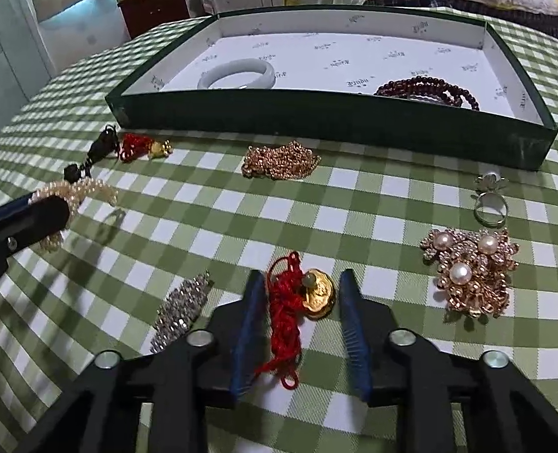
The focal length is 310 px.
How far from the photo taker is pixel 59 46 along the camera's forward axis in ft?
5.56

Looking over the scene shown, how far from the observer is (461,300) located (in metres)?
0.11

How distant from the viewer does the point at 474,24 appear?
0.756ft

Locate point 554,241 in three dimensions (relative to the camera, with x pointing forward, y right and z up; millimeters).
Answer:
(117, 145, -12)

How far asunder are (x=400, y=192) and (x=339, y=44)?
0.21m

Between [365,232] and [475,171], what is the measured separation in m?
0.08

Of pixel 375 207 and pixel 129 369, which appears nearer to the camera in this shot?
pixel 129 369

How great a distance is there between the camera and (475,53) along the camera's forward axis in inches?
9.50

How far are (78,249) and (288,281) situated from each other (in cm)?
13.8

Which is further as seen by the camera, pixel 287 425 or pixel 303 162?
pixel 303 162

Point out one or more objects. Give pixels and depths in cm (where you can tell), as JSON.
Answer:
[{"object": "tray", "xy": [328, 120], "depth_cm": 17.3}, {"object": "pearls", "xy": [81, 193], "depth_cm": 14.2}, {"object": "ring", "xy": [490, 201]}, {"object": "pearl brooch", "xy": [474, 271], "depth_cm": 10.8}, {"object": "gold chain", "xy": [280, 161]}, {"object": "crystal clip", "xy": [182, 312], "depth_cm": 12.8}]

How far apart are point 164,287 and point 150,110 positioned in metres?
0.14

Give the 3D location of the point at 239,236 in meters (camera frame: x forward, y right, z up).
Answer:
(0.155, -0.020, -0.005)

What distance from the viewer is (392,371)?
0.07 m

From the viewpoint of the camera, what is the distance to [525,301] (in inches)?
4.13

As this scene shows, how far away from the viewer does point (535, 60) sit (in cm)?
22.7

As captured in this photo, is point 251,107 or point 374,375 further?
point 251,107

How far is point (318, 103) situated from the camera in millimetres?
164
